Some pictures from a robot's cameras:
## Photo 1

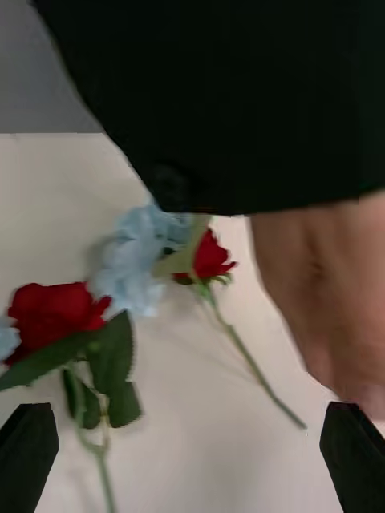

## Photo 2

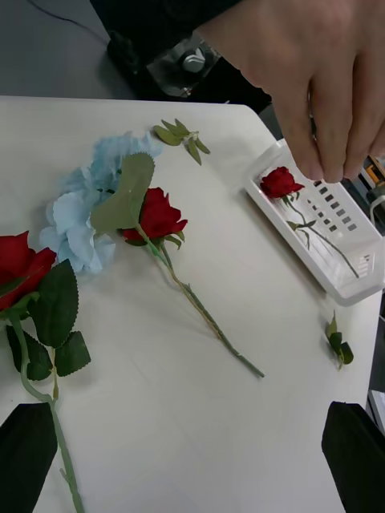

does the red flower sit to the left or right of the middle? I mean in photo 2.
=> Right
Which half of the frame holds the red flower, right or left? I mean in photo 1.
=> Left
